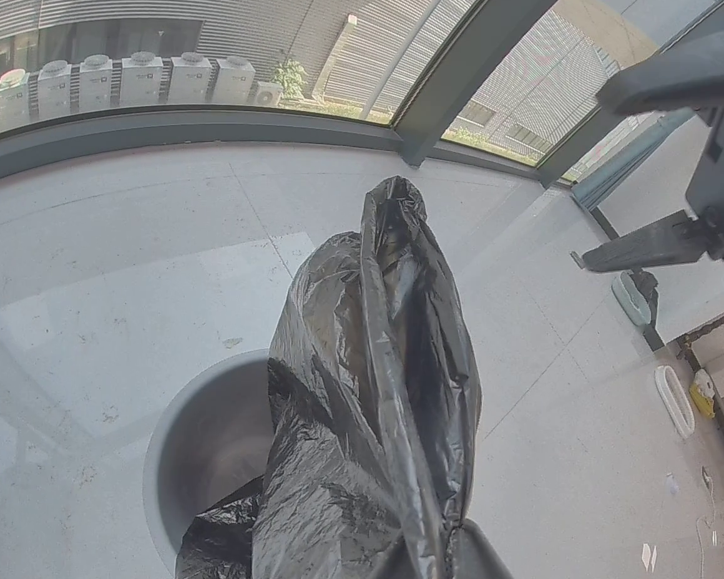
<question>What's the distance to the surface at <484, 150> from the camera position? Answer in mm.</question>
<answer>1599 mm</answer>
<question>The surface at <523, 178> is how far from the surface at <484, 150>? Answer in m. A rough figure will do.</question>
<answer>0.52 m</answer>
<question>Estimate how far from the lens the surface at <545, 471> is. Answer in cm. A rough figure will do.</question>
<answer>62 cm</answer>
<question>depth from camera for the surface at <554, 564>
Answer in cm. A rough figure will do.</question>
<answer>47 cm</answer>
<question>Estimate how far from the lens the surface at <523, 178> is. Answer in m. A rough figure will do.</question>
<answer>1.93 m</answer>
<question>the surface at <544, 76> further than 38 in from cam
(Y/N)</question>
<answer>Y</answer>
